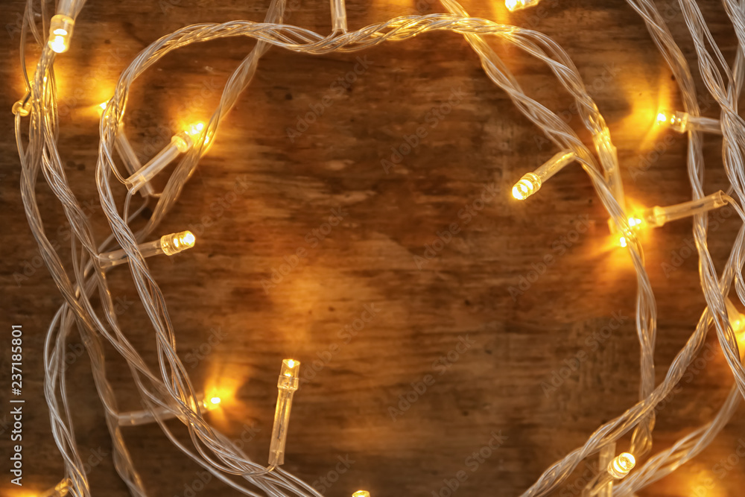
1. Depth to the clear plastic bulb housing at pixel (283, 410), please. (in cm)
16.7 centimeters
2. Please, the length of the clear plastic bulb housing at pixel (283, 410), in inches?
1.1 inches
